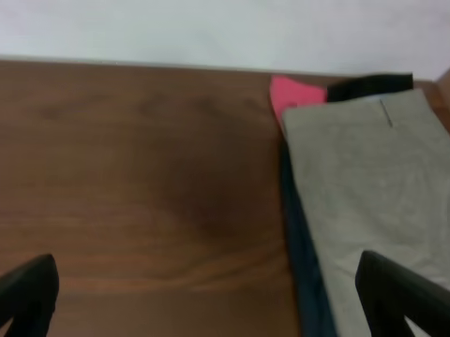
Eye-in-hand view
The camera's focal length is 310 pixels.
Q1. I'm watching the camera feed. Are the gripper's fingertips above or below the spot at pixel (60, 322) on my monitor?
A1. Above.

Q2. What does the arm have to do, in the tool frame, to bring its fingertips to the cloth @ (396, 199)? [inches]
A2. Right: 9.4 inches / down: 4.9 inches / forward: 10.2 inches.

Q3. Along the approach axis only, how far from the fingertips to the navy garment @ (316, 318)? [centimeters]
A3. 16.1 centimeters.

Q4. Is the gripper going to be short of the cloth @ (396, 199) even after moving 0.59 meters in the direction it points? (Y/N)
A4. N.

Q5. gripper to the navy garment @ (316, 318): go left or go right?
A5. Right.

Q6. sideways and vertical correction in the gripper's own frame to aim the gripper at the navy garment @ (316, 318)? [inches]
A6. Right: 4.8 inches / down: 8.5 inches.

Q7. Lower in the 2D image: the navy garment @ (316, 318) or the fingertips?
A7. The navy garment @ (316, 318).

